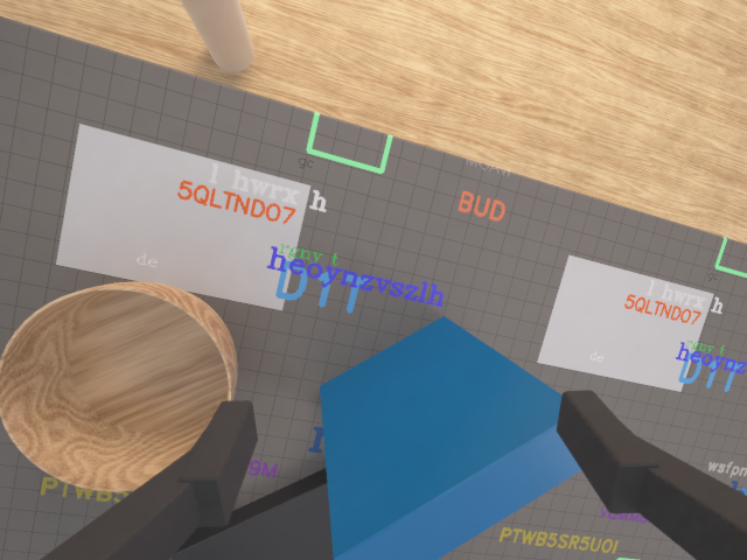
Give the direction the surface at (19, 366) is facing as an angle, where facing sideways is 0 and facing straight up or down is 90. 2°
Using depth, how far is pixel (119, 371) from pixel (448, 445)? 249 mm
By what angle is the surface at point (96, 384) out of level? 0°
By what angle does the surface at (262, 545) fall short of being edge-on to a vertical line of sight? 90°
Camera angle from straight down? 12°
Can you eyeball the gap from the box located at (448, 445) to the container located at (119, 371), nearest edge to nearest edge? 60 mm
